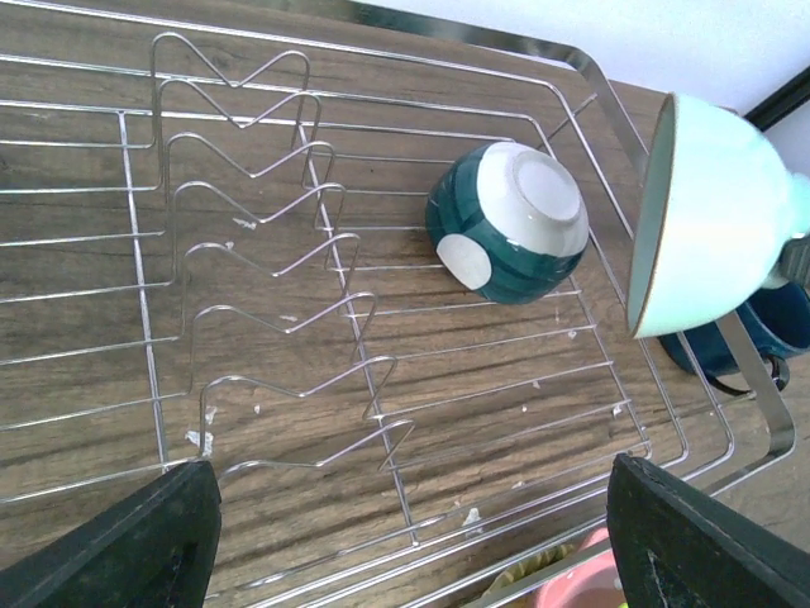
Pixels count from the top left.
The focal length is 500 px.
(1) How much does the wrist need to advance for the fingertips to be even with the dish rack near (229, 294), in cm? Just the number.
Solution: 20.2
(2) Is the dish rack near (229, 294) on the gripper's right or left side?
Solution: left
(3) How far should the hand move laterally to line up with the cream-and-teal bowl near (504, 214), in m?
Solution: right: 0.057
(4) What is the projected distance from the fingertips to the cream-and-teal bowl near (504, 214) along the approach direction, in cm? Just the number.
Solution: 23.1
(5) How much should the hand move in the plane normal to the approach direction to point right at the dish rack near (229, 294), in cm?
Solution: left: 10.9; down: 4.6
